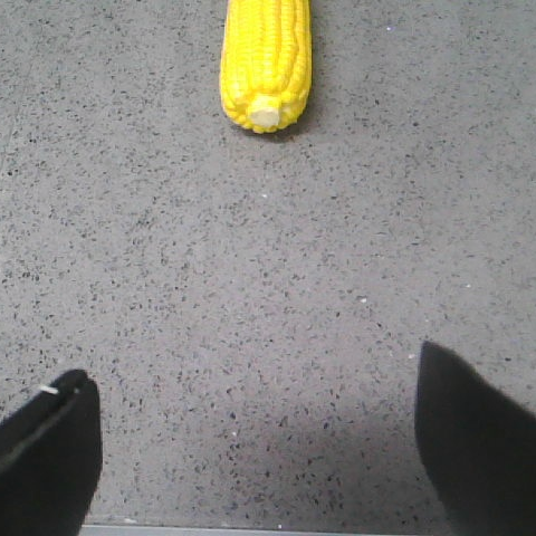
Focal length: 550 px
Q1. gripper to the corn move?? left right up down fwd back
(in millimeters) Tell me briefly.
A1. It's 3 millimeters to the right, 64 millimeters up and 209 millimeters forward.

